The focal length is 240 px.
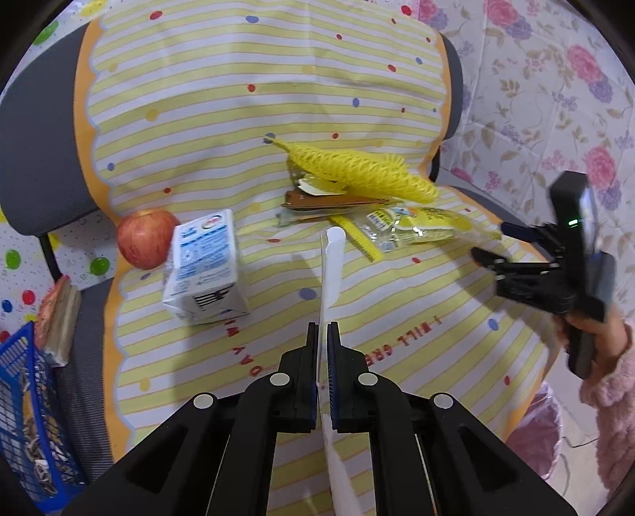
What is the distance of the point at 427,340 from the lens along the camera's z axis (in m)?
0.179

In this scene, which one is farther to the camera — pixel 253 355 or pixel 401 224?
pixel 401 224

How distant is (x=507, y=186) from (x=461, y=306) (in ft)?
1.786

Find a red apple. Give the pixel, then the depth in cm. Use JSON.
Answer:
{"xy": [145, 238], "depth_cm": 21.1}

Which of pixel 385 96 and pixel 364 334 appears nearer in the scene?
pixel 364 334

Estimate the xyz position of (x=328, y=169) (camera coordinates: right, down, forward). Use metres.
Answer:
(0.009, -0.113, 0.256)

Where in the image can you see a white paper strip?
(332, 262)

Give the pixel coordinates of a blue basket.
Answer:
(24, 416)

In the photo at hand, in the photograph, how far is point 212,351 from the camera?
0.170 m

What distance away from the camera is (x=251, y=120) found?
0.230m

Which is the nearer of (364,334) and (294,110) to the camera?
(364,334)

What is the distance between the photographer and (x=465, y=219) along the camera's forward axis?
0.262m

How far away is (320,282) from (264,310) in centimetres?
5.6

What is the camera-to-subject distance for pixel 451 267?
0.833ft

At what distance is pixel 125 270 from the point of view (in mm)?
234

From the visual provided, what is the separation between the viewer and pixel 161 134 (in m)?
0.189

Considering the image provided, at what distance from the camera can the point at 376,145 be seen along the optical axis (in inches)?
13.86

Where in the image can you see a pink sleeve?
(615, 396)

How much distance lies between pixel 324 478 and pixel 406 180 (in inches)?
10.91

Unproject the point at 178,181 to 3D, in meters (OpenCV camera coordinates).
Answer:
(-0.165, -0.103, 0.238)

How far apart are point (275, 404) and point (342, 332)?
0.117 meters

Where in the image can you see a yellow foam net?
(357, 170)

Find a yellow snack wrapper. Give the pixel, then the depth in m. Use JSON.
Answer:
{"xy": [428, 228], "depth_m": 0.239}
